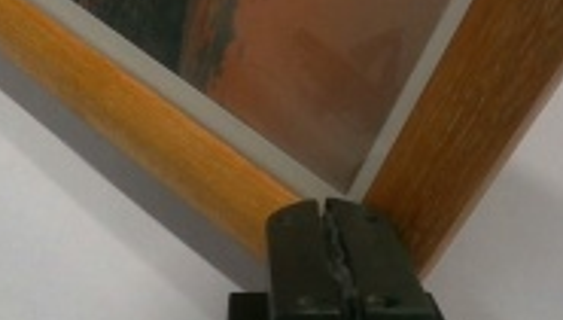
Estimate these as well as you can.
Distance of the spot at 104,227 from the lens? Round it.
Its depth is about 13 centimetres.

Estimate depth: the spot at 369,44. Round it.
Estimated at 11 centimetres.

Along the viewing direction, how far away is the spot at 293,318? Round it.
Estimated at 7 centimetres.

How far is the spot at 421,163 from where the picture was taken? Round it.
9 centimetres from the camera.

Could you tell me how far apart the spot at 421,163 and the spot at 357,257 really are? Round it.
~2 centimetres

Find out if the spot at 534,65 is farther than 5 centimetres from the camera
yep

Now find how far the spot at 467,7 is from the spot at 104,227. Round it.
That's roughly 8 centimetres.

Tell me the distance between the camera and the spot at 467,7. Round it.
About 9 centimetres from the camera.

